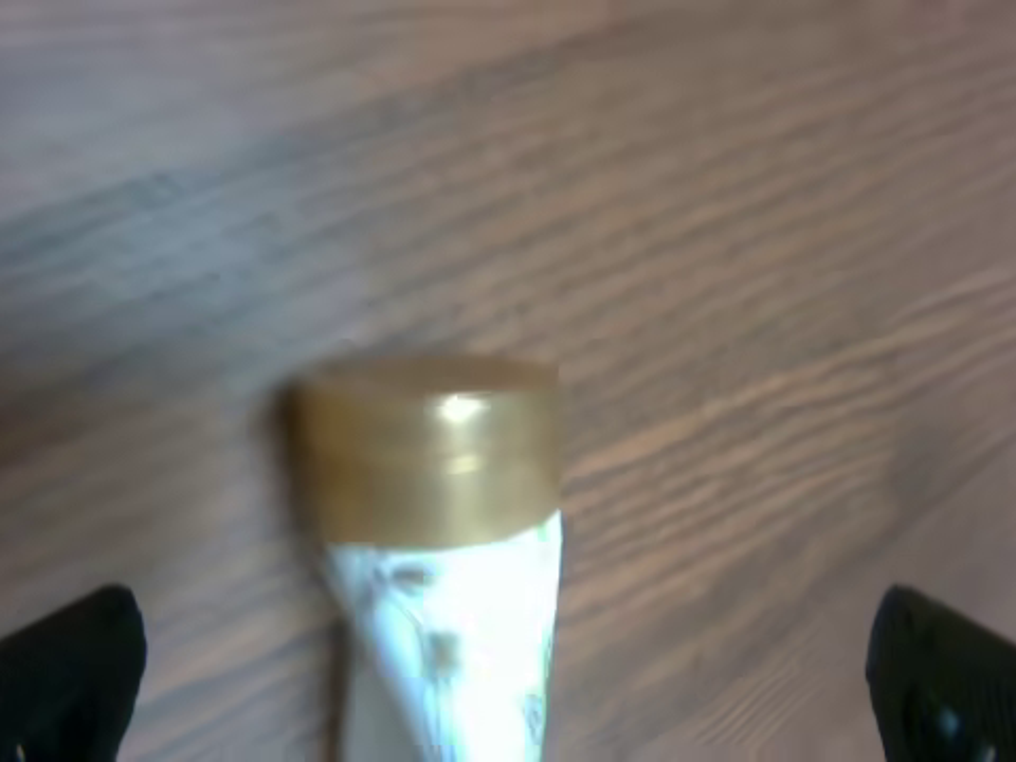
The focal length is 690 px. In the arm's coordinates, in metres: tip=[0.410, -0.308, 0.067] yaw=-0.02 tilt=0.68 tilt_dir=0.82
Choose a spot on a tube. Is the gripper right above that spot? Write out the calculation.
Tube: pixel (447, 633)
Spot straight below the gripper: (407, 576)
Error right in the picture ≈ 0.007 m
Error up in the picture ≈ -0.011 m
Picture right, in the arm's axes = (cos(yaw), sin(yaw)) = (cos(-0.02), sin(-0.02)) = (1.000, -0.020)
Picture up, in the arm's axes = (-sin(yaw), cos(yaw)) = (0.020, 1.000)
Move = error right * picture right + error up * picture up = 0.007 * (1.000, -0.020) + (-0.011) * (0.020, 1.000) = (0.007, -0.011) m
Goal = tip + move = (0.410, -0.308) + (0.007, -0.011) = (0.417, -0.319) m
Distance to move = sqrt(0.007^2 + (-0.011)^2) = 0.013 m
Lined up (within 0.02 m)? 0.013 < 0.02, so yes
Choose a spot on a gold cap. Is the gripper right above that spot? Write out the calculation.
Gold cap: pixel (428, 443)
Spot straight below the gripper: (407, 576)
Error right in the picture ≈ 0.003 m
Error up in the picture ≈ 0.024 m
Picture right, in the arm's axes = (cos(yaw), sin(yaw)) = (cos(-0.02), sin(-0.02)) = (1.000, -0.020)
Picture up, in the arm's axes = (-sin(yaw), cos(yaw)) = (0.020, 1.000)
Move = error right * picture right + error up * picture up = 0.003 * (1.000, -0.020) + 0.024 * (0.020, 1.000) = (0.003, 0.024) m
Goal = tip + move = (0.410, -0.308) + (0.003, 0.024) = (0.413, -0.284) m
Distance to move = sqrt(0.003^2 + 0.024^2) = 0.024 m
Lined up (within 0.02 m)? 0.024 >= 0.02, so no
